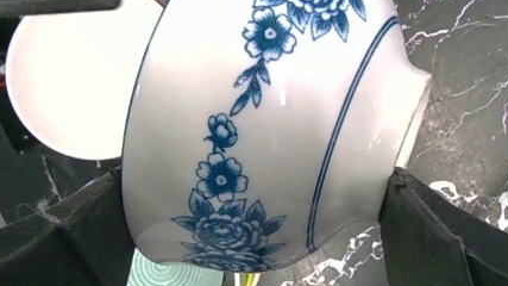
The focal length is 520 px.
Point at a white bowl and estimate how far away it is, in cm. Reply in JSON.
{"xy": [280, 98], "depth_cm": 11.7}
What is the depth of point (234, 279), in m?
0.300
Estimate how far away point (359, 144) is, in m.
0.128
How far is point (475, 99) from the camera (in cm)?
38.7
